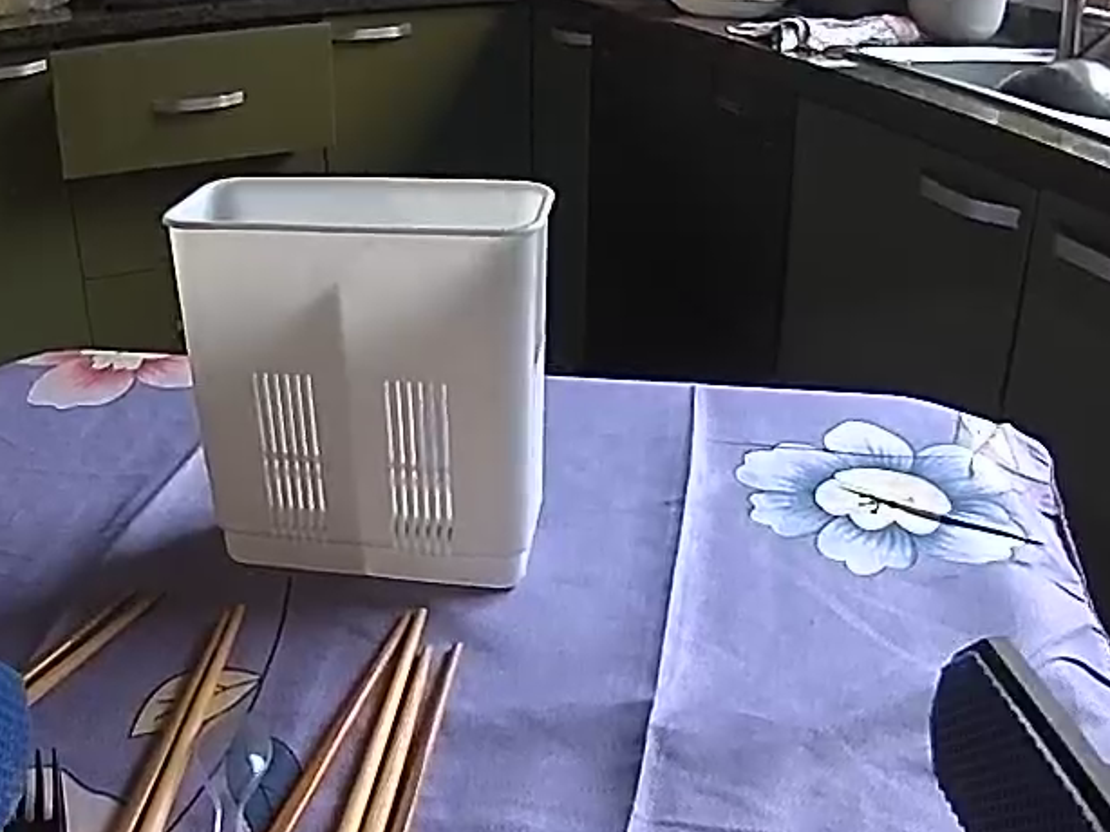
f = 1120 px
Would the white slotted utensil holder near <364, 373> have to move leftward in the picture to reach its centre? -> no
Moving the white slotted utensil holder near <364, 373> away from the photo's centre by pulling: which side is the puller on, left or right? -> left
